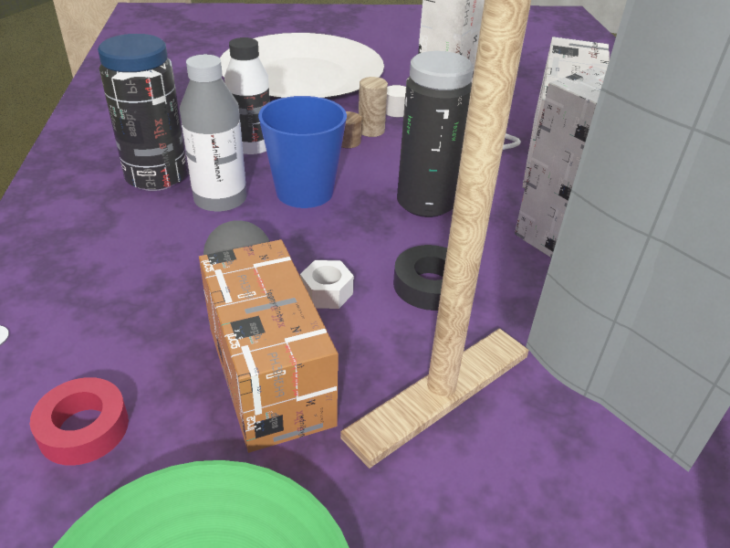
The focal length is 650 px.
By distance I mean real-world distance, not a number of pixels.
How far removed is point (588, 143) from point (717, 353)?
0.330 ft

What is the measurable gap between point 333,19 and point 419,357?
759 millimetres

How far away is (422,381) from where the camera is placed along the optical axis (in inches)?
18.53

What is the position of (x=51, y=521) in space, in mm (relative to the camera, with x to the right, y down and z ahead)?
(-188, 148, 391)

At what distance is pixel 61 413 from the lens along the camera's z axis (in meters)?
0.441

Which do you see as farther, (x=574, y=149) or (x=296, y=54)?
(x=296, y=54)

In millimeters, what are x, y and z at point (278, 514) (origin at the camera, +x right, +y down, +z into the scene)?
(-50, 141, 382)

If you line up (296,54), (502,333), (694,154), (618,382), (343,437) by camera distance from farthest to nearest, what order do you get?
1. (296,54)
2. (502,333)
3. (343,437)
4. (618,382)
5. (694,154)

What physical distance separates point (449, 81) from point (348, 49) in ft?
1.401

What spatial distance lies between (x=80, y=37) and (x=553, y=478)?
51.13 inches

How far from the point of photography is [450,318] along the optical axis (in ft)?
1.351

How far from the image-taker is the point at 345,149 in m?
0.750

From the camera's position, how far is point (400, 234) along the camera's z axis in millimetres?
627

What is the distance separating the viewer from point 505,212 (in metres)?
0.663

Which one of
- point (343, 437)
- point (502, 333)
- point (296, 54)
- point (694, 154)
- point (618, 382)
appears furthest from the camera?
point (296, 54)

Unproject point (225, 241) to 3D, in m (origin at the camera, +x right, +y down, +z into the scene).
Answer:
(-0.111, -0.026, 0.522)

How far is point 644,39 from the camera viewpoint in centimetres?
24.0

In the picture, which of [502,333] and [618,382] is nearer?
[618,382]

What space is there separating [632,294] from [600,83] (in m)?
0.311

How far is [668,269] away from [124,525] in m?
0.317

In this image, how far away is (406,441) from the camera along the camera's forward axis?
0.441 meters

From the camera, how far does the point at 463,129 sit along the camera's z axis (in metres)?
0.595

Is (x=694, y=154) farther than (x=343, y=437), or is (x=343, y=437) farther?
(x=343, y=437)
